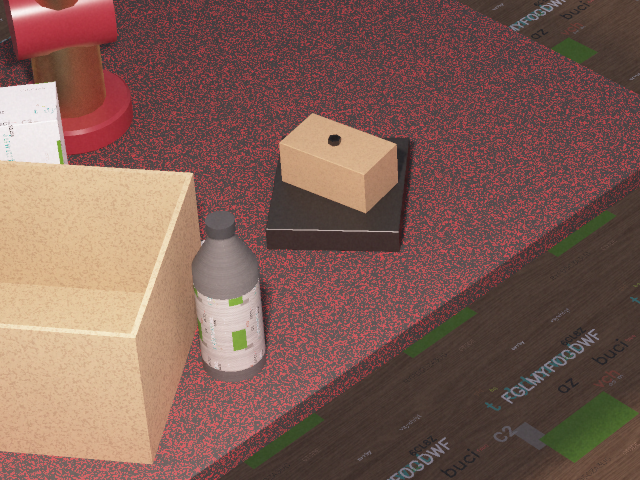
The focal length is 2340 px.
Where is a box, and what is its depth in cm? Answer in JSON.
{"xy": [340, 166], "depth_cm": 258.2}
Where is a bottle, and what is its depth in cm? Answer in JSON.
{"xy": [228, 303], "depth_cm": 237.5}
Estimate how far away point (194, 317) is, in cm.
249.9
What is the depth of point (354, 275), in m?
2.567
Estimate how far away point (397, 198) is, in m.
2.620
